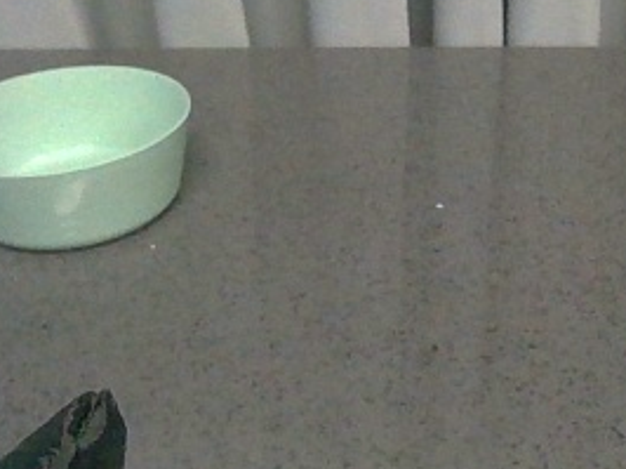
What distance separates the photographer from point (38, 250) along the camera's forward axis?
437 mm

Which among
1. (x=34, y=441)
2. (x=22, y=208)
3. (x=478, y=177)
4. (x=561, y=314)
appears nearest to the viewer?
(x=34, y=441)

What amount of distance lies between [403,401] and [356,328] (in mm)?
47

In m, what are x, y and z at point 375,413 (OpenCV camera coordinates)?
(0.023, 0.063, 0.334)

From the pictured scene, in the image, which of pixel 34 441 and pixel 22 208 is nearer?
pixel 34 441

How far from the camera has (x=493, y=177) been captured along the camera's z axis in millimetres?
475

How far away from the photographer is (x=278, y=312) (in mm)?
389

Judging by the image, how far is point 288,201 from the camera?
1.532ft

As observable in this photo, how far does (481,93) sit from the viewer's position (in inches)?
22.37

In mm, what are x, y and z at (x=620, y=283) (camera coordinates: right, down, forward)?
(131, 21, 392)

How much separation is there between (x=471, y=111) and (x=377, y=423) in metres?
0.266

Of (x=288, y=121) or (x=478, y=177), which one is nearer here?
(x=478, y=177)

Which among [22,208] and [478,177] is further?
[478,177]

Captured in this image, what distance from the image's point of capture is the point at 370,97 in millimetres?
568

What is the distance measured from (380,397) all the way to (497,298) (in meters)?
0.077

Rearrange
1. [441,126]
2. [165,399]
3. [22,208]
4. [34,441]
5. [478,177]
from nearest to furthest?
[34,441]
[165,399]
[22,208]
[478,177]
[441,126]

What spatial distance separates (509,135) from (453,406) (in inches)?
8.86

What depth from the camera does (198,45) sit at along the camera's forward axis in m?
0.665

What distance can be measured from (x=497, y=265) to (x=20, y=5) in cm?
41.9

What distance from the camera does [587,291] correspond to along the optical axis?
38.8cm

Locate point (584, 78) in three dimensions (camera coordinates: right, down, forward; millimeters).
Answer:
(172, -99, 578)

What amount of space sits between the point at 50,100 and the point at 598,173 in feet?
0.953

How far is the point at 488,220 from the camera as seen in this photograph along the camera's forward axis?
44.1 centimetres
